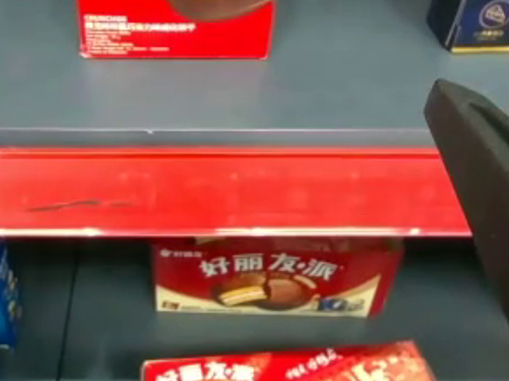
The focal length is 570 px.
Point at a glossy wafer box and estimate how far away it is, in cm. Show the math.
Location: (237, 277)
Endpoints: (154, 277), (394, 277)
Span in the image = 394 - 154 = 240 px
Actual span ≈ 24.4 cm
Distance = focal length * actual span / span in the image = 570 * 24.4 / 240 = 58.0 cm
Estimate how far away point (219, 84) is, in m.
0.275
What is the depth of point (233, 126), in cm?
25.0
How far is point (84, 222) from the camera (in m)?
0.251
